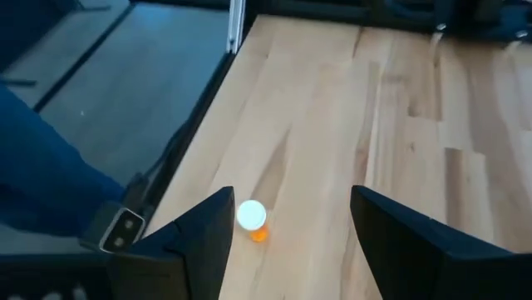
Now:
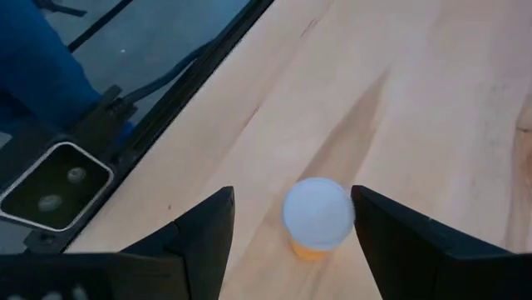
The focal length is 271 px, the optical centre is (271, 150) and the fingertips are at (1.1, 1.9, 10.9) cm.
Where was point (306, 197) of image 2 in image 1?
[246, 209]
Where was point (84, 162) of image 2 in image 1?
[131, 217]
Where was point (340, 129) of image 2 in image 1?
[266, 171]
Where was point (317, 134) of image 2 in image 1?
[253, 176]
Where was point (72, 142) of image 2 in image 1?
[126, 208]
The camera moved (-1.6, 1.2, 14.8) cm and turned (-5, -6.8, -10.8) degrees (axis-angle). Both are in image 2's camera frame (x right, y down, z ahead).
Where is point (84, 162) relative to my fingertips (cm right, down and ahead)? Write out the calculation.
Match in image 1: (131, 217)
Lens distortion: small
Corrected for the turn = (131, 217) rotated by (5, 6.8, 10.8) degrees = (164, 167)
Parallax in x = 164 - 84 = 80 px
Pixels from centre = 164 - 271 = -107 px
Depth = (focal length * move right - pixels from centre * move ahead) / parallax = (271 * (-1.6) - (-107) * 14.8) / 80 = (-433.6 - (-1583.6)) / 80 = 1150 / 80 = 14.4 cm
Right of the camera ~ -10.1 cm
Down from the camera ~ 0.6 cm
From the fingertips = (right, down, depth) - fingertips = (-10.1, 0.6, 14.4) - (1.1, 1.9, 10.9) = (-11.2, -1.3, 3.5) cm
Between the fingers? no
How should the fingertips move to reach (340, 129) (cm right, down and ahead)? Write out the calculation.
Match in image 1: (266, 171)
Lens distortion: small
Corrected for the turn = (266, 171) rotated by (5, 6.8, 10.8) degrees = (296, 149)
Parallax in x = 296 - 340 = -44 px
Pixels from centre = 296 - 271 = 25 px
Depth = (focal length * move right - pixels from centre * move ahead) / parallax = (271 * (-1.6) - 25 * 14.8) / (-44) = (-433.6 - 370) / (-44) = -803.6 / (-44) = 18.3 cm
Right of the camera = (x - centre x) * depth / focal length = (340 - 271) * 18.3 / 271 = 4.7 cm
Down from the camera = (y - centre y) * depth / focal length = (129 - 150) * 18.3 / 271 = -1.4 cm
From the fingertips = (right, down, depth) - fingertips = (4.7, -1.4, 18.3) - (1.1, 1.9, 10.9) = (3.6, -3.3, 7.4) cm
Between the fingers? no
